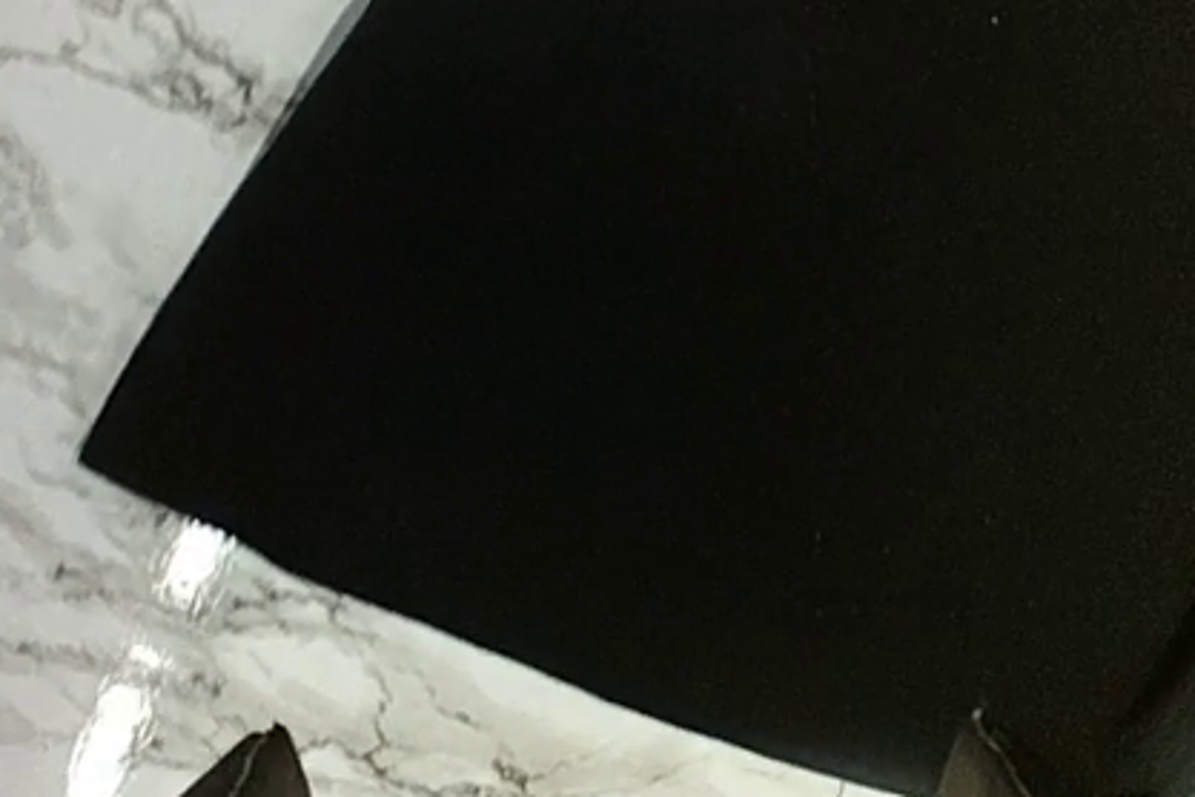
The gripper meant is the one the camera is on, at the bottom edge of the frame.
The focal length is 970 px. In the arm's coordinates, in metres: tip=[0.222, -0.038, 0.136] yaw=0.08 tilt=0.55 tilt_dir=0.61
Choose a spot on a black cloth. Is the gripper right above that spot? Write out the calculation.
Black cloth: at (806, 282)
Where the gripper would land: (351, 445)
Offset right in the image: about 0.125 m
Offset up in the image: about 0.025 m
Image right, in the arm's axes = (cos(yaw), sin(yaw)) = (cos(0.08), sin(0.08)) = (0.997, 0.080)
Image up, in the arm's axes = (-sin(yaw), cos(yaw)) = (-0.080, 0.997)
Move = offset right * image right + offset up * image up = 0.125 * (0.997, 0.080) + 0.025 * (-0.080, 0.997) = (0.123, 0.035) m
New position = tip + move = (0.222, -0.038) + (0.123, 0.035) = (0.345, -0.003) m
Length of the move = sqrt(0.123^2 + 0.035^2) = 0.128 m
Lined up (within 0.02 m)? 0.128 >= 0.02, so no
